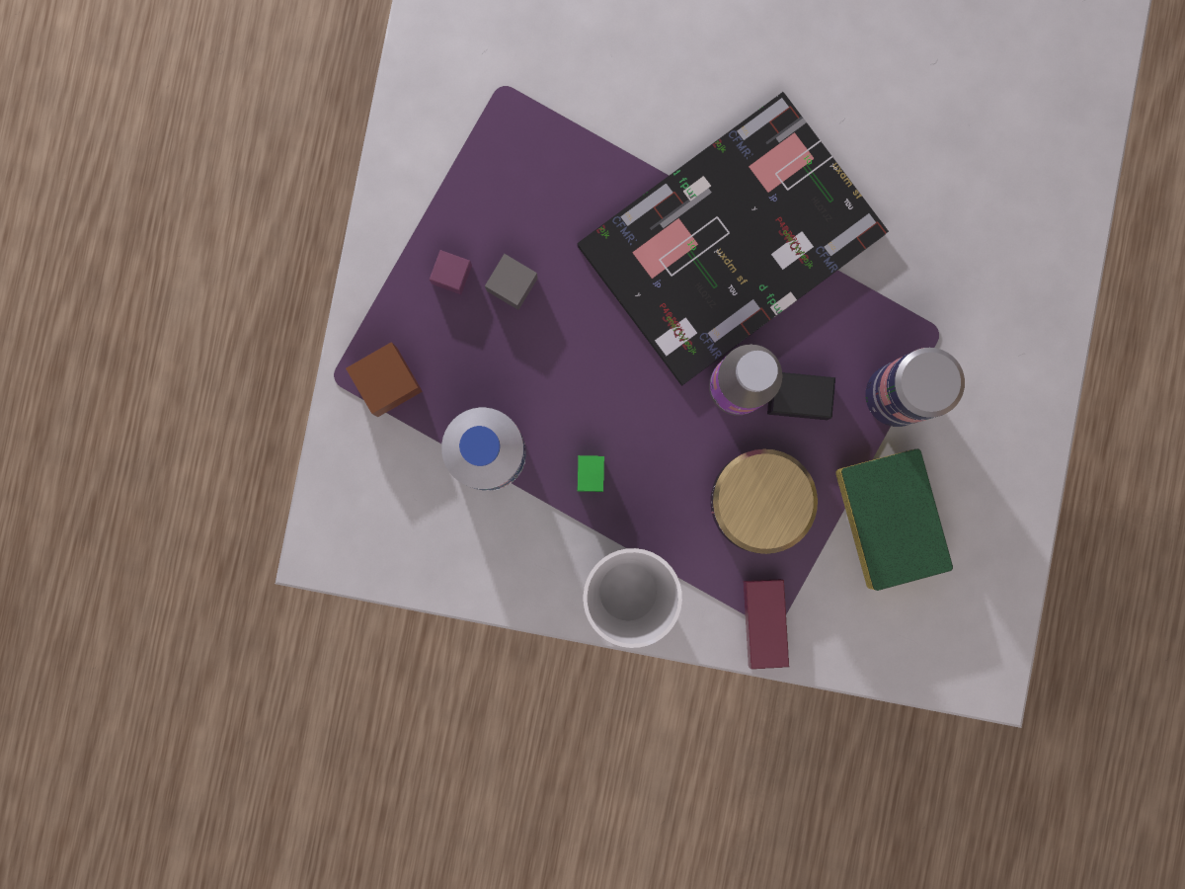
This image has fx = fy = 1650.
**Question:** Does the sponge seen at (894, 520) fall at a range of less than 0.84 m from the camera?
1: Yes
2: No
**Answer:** 2: No

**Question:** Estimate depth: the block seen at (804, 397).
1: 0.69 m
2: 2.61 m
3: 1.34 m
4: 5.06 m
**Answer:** 3: 1.34 m

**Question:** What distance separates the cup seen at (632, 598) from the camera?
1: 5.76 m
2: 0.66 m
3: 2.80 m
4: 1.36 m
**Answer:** 4: 1.36 m

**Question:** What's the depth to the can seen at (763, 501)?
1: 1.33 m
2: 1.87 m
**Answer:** 1: 1.33 m

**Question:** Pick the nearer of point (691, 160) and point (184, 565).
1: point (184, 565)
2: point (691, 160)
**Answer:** 2: point (691, 160)

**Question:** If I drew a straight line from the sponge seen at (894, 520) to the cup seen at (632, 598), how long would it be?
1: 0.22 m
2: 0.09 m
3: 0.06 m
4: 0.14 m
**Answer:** 1: 0.22 m

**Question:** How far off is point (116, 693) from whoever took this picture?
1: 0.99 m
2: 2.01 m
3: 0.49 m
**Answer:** 2: 2.01 m

